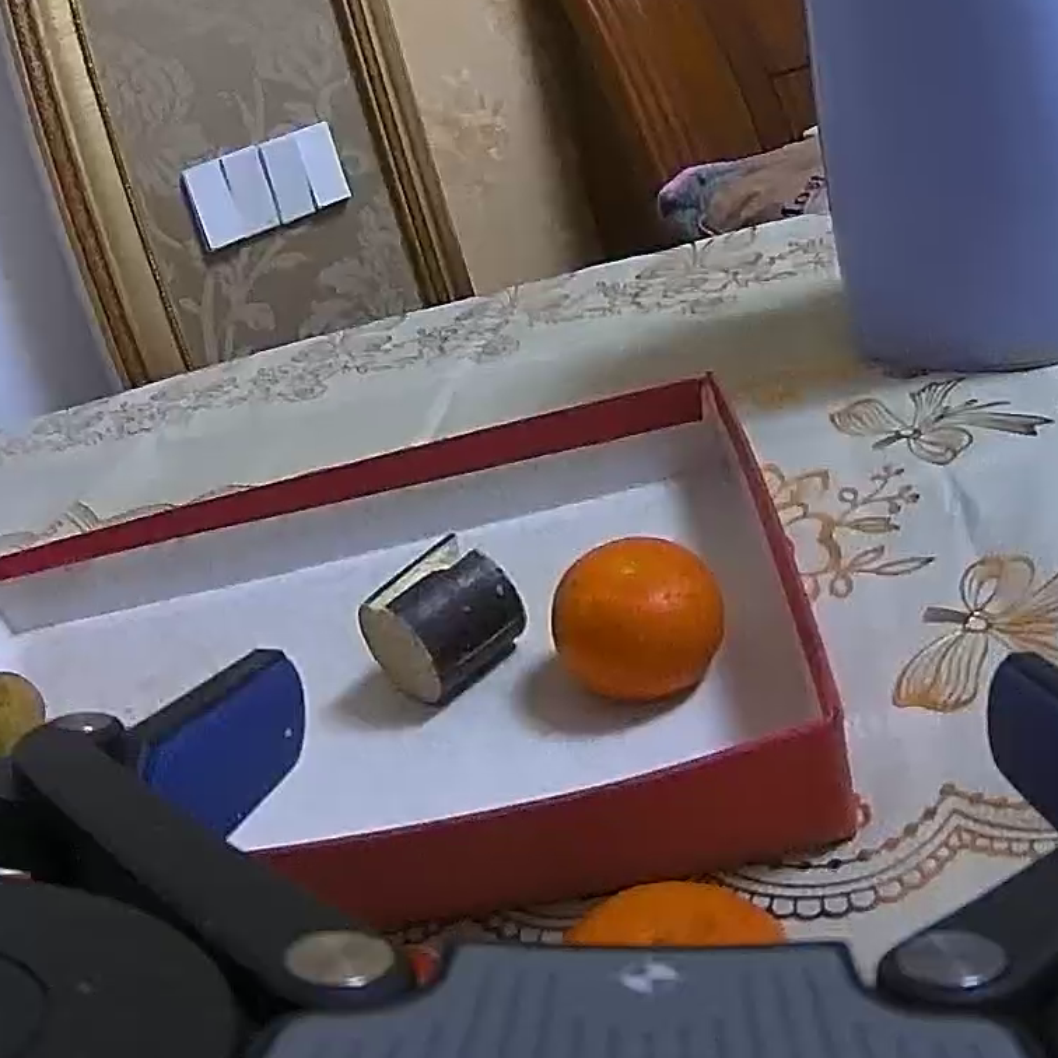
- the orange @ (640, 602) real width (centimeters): 4.2
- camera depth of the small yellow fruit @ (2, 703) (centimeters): 28.7
